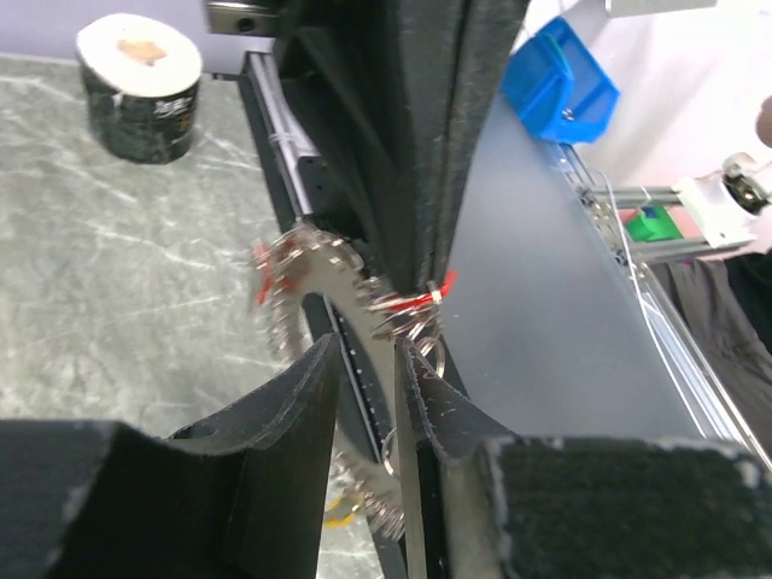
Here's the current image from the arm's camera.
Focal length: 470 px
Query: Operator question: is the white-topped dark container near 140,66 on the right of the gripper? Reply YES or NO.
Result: NO.
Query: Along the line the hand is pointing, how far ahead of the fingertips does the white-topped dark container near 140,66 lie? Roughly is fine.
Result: About 13 inches.
